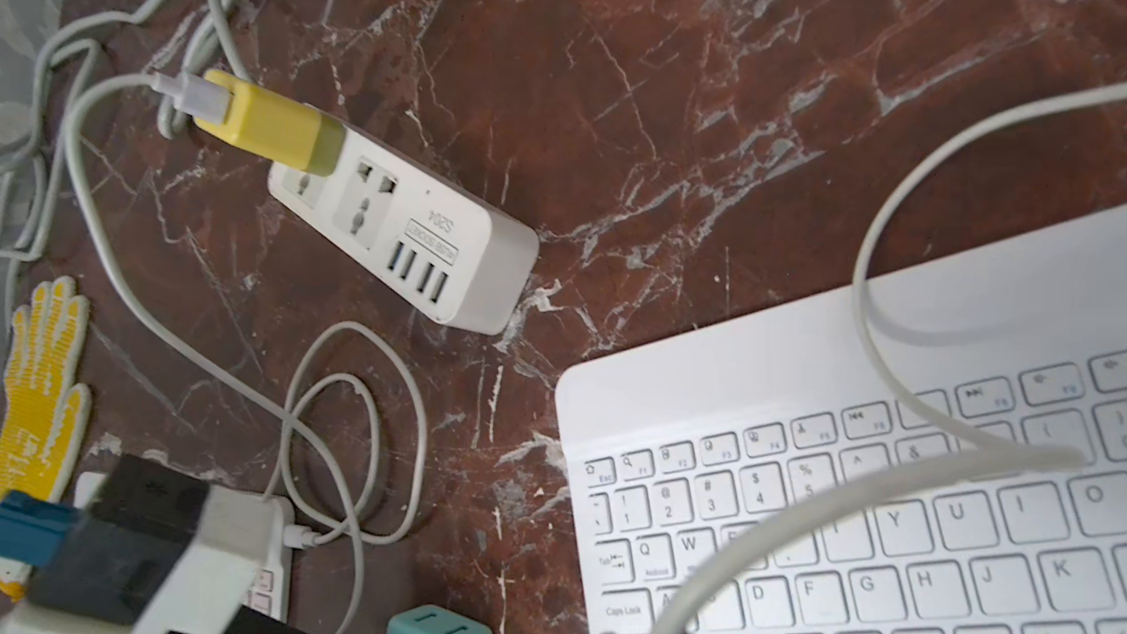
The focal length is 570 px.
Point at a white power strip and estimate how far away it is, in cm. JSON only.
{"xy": [444, 249], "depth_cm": 23.9}
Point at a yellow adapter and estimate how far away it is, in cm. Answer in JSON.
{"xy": [268, 125], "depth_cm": 24.8}
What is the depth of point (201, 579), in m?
0.16
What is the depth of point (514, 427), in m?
0.25
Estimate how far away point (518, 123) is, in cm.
26.9
